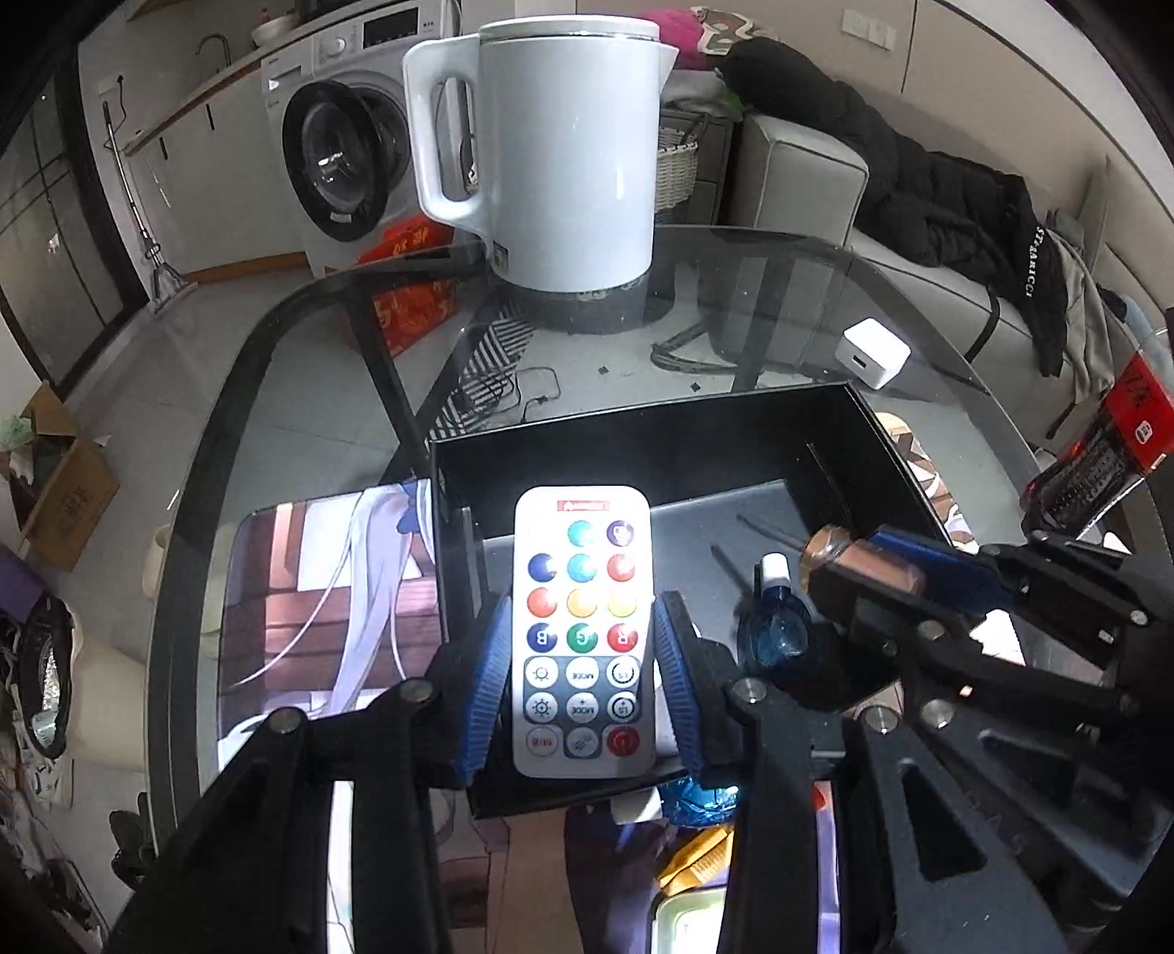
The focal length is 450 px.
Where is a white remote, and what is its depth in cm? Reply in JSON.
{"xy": [585, 704], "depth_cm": 10.9}
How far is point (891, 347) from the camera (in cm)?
27.8
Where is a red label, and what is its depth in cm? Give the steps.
Location: (564, 505)
Endpoints: (558, 506), (609, 506)
Size in the image = 609 - 558 = 51 px
Actual size ≈ 1.5 cm
Depth = focal length × actual size / size in the image = 450 × 1.5 / 51 = 13.2 cm
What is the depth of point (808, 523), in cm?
20.6
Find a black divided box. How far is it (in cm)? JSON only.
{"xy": [805, 459], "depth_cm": 20.3}
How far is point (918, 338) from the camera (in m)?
0.335
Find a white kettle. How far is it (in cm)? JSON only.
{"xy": [532, 170], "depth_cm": 26.0}
